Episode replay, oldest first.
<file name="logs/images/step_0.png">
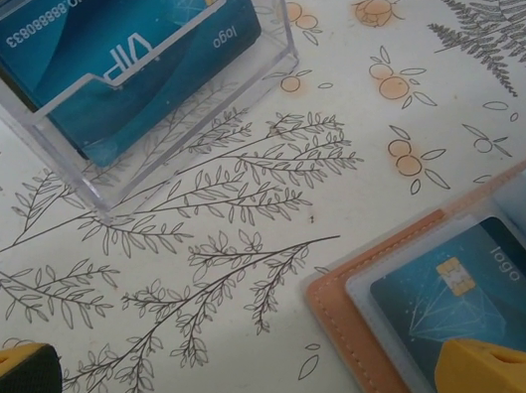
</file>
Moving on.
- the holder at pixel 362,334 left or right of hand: right
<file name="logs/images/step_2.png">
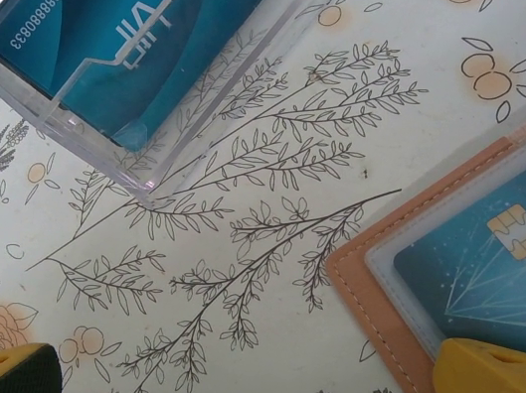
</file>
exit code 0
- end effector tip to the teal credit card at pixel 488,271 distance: 6cm
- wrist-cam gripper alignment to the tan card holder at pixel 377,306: right: 4cm, then up: 0cm
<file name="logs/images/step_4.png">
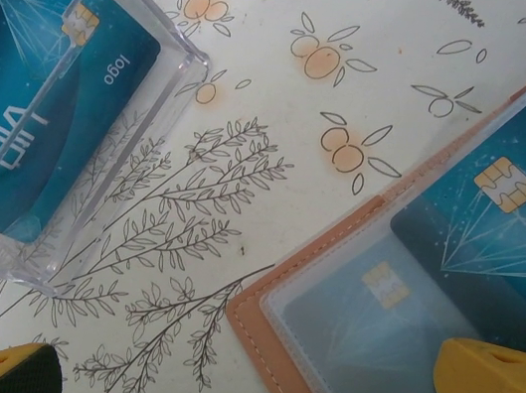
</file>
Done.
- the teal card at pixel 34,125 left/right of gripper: left
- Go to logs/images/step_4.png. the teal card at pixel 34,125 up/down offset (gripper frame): up: 4cm
